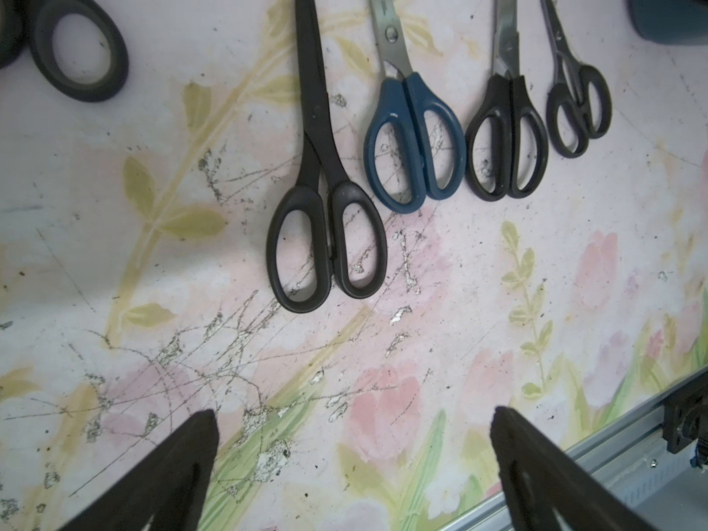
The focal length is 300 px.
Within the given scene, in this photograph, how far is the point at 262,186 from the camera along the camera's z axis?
158 millimetres

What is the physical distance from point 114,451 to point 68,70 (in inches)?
6.76

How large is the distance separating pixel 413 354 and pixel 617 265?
8.49 inches

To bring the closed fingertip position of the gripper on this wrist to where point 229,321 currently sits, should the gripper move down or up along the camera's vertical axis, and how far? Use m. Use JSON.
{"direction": "up", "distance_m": 0.020}

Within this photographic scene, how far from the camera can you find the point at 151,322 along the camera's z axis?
0.501ft

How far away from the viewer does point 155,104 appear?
13.6cm

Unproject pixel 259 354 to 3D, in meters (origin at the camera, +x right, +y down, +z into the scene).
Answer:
(-0.055, 0.048, 0.175)

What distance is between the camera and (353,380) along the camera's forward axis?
200mm

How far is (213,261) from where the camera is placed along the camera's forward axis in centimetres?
15.7

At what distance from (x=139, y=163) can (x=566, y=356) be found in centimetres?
34.2

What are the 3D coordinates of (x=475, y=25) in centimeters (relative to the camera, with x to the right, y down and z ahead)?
(7.5, -13.9, 18.1)

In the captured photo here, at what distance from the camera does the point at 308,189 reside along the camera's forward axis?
0.527 ft

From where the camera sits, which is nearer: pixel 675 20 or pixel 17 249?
pixel 17 249

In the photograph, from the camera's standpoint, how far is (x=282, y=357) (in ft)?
0.591

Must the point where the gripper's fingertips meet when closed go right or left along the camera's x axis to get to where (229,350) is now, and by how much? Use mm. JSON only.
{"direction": "left", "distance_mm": 70}

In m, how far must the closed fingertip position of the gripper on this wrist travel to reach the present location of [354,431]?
0.125

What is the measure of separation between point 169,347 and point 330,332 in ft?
0.287

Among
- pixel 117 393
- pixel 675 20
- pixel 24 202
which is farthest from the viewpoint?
pixel 675 20

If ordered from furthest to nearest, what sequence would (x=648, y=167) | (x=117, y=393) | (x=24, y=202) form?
(x=648, y=167) > (x=117, y=393) > (x=24, y=202)

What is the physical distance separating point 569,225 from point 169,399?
0.302 m

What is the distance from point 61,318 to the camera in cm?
14.0

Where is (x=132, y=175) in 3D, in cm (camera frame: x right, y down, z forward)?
(-10.3, -3.9, 13.8)

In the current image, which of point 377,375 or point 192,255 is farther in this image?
point 377,375

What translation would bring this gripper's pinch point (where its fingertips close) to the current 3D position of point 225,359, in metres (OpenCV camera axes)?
(-0.072, 0.001, 0.073)

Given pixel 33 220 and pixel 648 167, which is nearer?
pixel 33 220

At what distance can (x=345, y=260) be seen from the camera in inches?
6.99

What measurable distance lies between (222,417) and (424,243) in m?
0.158
